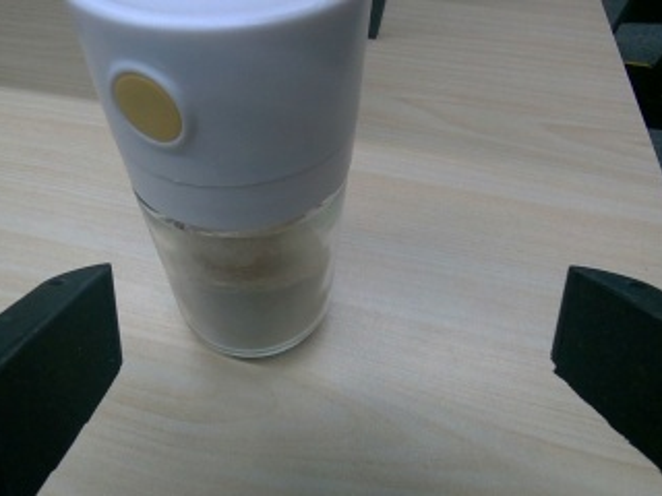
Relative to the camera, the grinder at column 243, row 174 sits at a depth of 4.3 inches.
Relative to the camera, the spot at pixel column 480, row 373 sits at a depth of 8.3 inches.
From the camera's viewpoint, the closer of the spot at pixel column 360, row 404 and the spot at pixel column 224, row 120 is the spot at pixel column 224, row 120.
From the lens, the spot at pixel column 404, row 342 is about 8.5 inches away.
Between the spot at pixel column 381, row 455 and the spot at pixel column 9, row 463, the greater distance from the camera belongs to the spot at pixel column 381, row 455.
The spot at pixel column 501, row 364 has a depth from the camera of 8.4 inches.
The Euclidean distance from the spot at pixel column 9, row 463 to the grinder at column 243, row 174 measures 2.9 inches.
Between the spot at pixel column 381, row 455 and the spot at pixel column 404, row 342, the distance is 2.1 inches.
